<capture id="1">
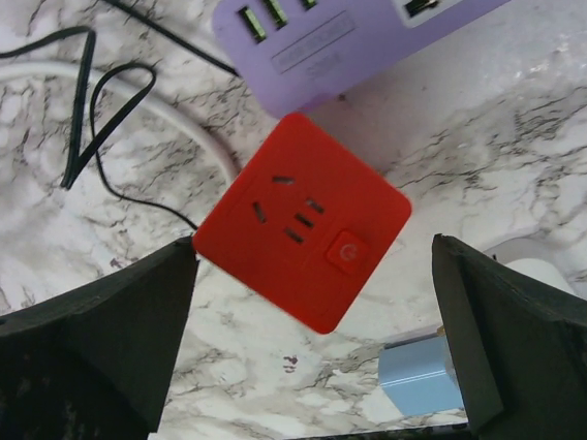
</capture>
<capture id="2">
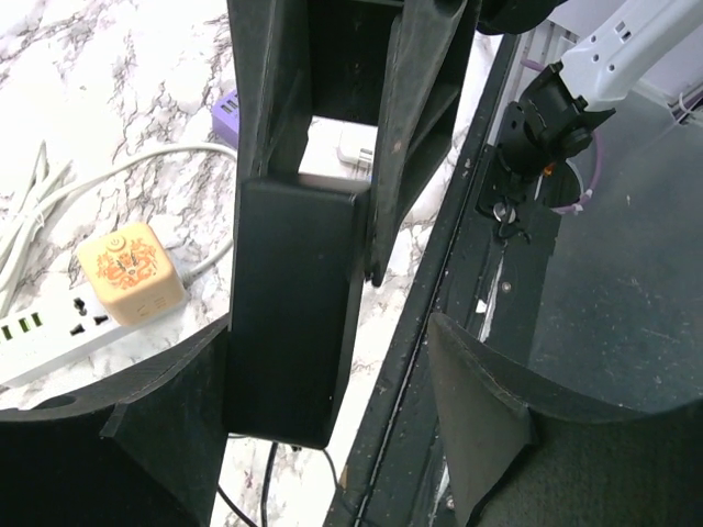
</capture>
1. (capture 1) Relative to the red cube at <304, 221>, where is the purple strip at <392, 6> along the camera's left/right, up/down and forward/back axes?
Right: 2.9 cm, then up: 7.0 cm, then back: 0.9 cm.
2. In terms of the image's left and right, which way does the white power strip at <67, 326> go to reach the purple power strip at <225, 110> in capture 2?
Right.
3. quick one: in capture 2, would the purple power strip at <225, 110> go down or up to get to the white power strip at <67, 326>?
Down.
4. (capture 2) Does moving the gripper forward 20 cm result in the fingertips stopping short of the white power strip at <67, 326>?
No.
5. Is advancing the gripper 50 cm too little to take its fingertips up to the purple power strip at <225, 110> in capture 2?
No.
